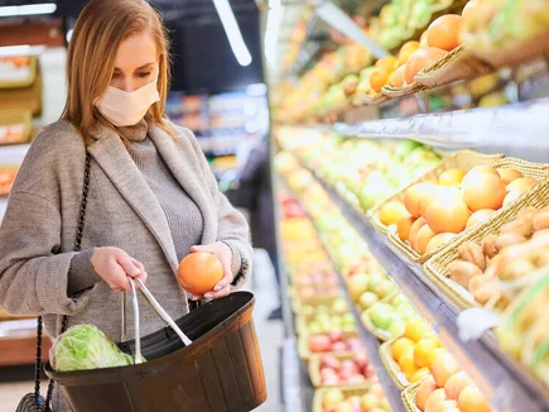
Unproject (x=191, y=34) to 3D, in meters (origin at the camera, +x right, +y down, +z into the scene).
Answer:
(-1.72, -3.54, 14.69)

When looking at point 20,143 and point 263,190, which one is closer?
point 20,143

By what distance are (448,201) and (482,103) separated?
0.36 m

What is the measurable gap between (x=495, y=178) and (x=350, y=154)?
225 centimetres

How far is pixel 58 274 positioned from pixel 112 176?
1.02 feet

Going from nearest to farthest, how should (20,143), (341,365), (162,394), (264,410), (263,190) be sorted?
(162,394) → (341,365) → (264,410) → (20,143) → (263,190)

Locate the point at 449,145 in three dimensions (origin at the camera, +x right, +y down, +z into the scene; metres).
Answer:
(0.70, -0.24, 2.79)

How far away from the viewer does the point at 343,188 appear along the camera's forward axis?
3.41m

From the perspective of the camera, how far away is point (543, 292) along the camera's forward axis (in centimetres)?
89

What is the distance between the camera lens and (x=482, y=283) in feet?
4.07

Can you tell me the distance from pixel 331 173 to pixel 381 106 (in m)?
1.09

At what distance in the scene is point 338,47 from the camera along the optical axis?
474cm

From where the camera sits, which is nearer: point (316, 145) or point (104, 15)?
point (104, 15)

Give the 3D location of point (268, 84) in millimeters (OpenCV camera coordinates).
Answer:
(-53, -1032, 5991)

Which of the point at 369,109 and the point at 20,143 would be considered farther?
the point at 20,143

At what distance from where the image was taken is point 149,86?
1978 millimetres

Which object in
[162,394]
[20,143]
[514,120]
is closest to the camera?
[514,120]

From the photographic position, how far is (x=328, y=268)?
5524 millimetres

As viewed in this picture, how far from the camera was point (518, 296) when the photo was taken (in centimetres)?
98

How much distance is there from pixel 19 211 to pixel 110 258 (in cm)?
32

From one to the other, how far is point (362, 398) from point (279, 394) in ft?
5.04

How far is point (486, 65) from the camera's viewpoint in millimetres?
1155

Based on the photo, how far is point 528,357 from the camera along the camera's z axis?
34.6 inches
